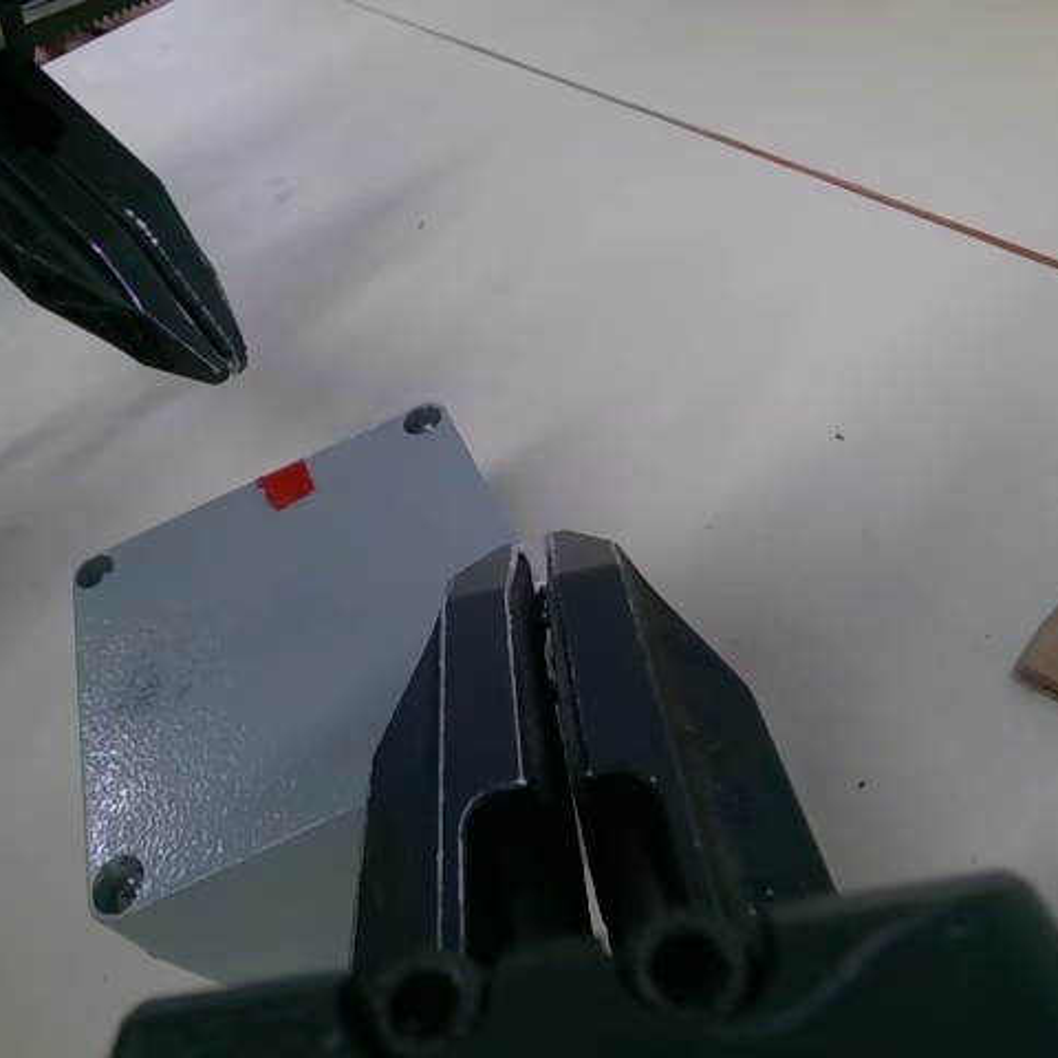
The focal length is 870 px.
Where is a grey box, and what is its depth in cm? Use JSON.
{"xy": [250, 633], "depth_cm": 12.7}
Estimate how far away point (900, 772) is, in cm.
15.5
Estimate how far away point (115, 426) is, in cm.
25.1
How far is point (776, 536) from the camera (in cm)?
19.4
